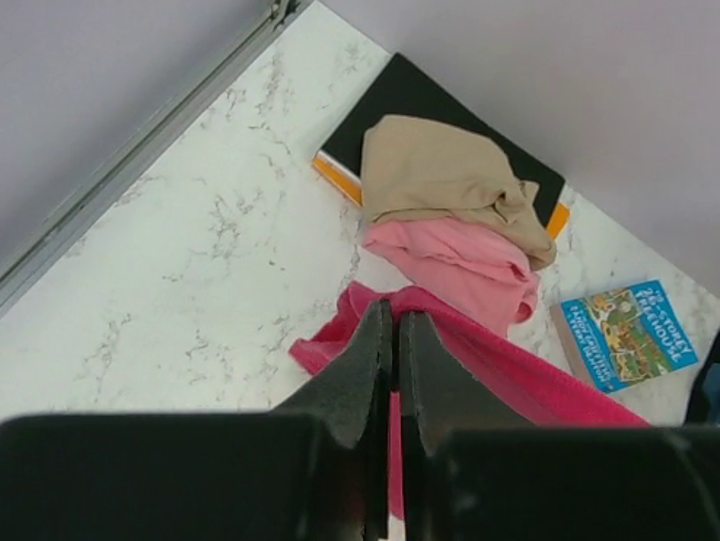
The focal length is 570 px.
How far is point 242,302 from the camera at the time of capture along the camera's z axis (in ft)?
2.088

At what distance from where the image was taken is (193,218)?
64.8 cm

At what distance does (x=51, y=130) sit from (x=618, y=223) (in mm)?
758

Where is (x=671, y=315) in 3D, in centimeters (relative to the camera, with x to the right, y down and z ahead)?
(45.1, 6.6, 79.7)

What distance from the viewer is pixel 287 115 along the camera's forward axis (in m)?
0.731

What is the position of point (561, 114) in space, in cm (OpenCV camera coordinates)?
(27.7, -21.4, 75.4)

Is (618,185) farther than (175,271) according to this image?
Yes

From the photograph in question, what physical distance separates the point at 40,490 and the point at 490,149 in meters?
0.761

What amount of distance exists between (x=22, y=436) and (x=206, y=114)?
0.709 metres

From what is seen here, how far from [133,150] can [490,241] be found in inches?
16.85

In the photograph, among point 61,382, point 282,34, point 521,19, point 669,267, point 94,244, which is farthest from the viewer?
point 669,267

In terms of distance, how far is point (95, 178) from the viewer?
0.663 metres

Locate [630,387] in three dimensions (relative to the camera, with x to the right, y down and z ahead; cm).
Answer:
(37.1, 16.0, 76.3)

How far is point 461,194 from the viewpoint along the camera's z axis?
0.646 m

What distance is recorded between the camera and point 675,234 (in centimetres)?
81.7

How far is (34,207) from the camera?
60.1cm

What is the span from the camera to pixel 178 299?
2.020 feet

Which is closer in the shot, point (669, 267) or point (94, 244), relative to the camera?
point (94, 244)

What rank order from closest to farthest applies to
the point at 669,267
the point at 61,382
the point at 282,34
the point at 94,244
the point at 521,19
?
the point at 61,382
the point at 94,244
the point at 521,19
the point at 282,34
the point at 669,267

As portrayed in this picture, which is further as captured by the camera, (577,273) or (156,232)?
(577,273)

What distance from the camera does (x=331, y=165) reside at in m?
0.691

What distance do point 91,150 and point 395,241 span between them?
349mm

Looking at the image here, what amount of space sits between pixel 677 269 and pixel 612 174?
0.210m
